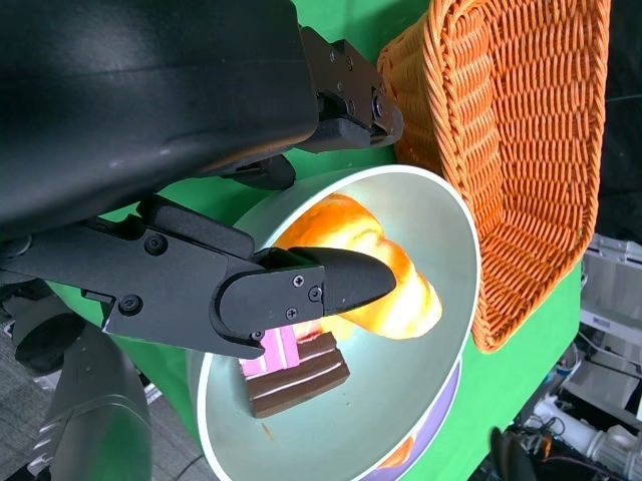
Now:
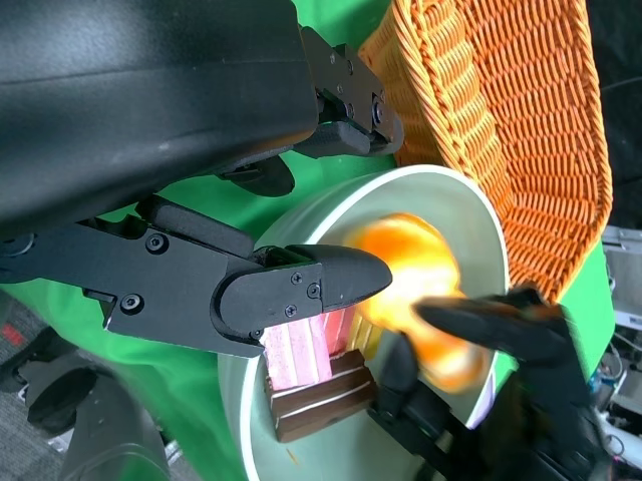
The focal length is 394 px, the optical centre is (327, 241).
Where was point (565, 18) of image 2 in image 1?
[586, 53]
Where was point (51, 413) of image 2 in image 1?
[39, 354]
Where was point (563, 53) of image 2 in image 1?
[577, 86]
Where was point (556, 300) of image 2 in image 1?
[523, 319]
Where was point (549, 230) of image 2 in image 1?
[529, 251]
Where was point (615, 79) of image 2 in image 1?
[625, 92]
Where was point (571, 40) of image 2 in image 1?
[587, 75]
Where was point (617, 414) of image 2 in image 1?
[564, 398]
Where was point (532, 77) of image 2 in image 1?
[543, 103]
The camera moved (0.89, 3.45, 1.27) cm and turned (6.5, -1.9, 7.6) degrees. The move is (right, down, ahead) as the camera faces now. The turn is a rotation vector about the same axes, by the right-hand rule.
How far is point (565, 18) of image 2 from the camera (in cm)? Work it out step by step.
Match in image 1: (586, 53)
Lens distortion: small
Without the rotation = (586, 53) rotated by (-6.5, 1.9, -7.6) degrees = (568, 70)
Disparity in y = 70 − 18 = 52 px
Pixels from centre = 70 − 241 = -171 px
Depth = (focal length × move down − pixels from centre × move ahead) ÷ disparity = (394 × 3.45 − (-171) × 1.27) ÷ 52 = (1359.3 − (-217.17)) ÷ 52 = 1576.47 ÷ 52 = 30.3 cm
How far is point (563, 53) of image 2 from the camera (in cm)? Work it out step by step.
Match in image 1: (577, 86)
Lens distortion: small
Without the rotation = (577, 86) rotated by (-6.5, 1.9, -7.6) degrees = (565, 102)
Disparity in y = 102 − 53 = 49 px
Pixels from centre = 102 − 241 = -139 px
Depth = (focal length × move down − pixels from centre × move ahead) ÷ disparity = (394 × 3.45 − (-139) × 1.27) ÷ 49 = (1359.3 − (-176.53)) ÷ 49 = 1535.83 ÷ 49 = 31.3 cm
